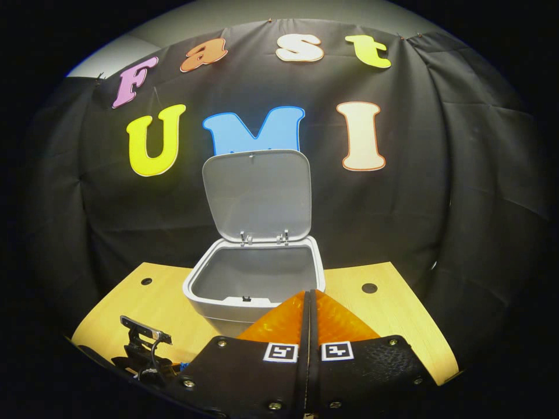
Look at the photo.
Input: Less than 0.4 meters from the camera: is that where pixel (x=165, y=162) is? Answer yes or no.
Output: No.
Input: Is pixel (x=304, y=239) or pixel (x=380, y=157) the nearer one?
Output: Pixel (x=304, y=239).
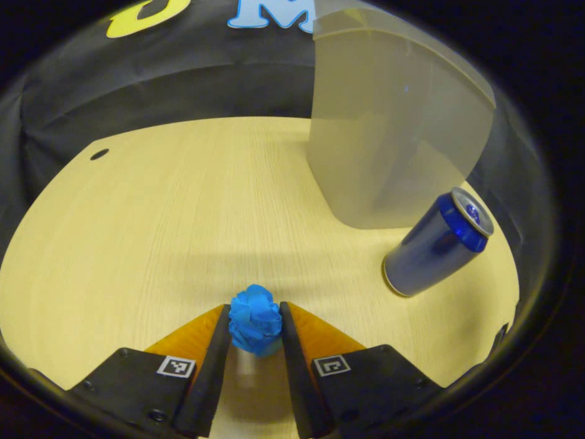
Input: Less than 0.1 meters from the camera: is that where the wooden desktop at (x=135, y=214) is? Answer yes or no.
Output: No.
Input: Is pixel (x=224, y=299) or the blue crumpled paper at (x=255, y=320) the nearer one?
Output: The blue crumpled paper at (x=255, y=320).
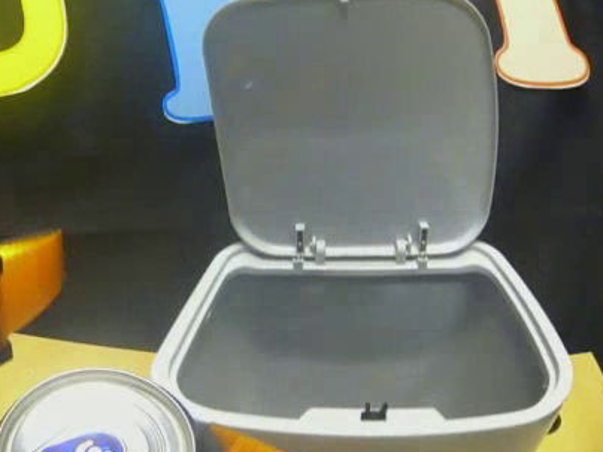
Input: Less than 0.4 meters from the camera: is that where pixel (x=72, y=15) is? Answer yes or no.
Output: No.
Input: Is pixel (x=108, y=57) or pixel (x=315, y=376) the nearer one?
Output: Pixel (x=315, y=376).
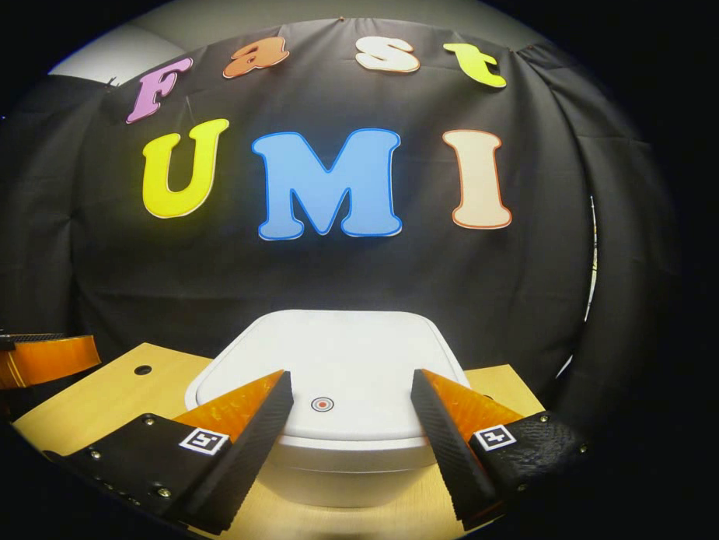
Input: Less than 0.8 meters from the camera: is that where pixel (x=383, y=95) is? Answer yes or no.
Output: Yes.
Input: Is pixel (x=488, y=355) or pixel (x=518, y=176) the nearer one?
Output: Pixel (x=518, y=176).
